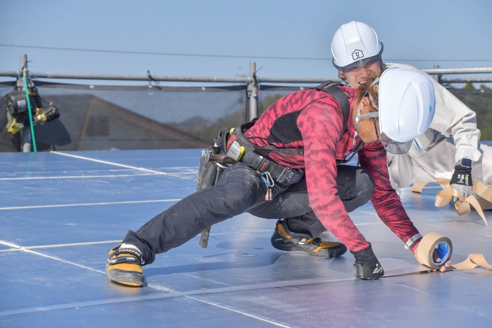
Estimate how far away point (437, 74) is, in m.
12.039
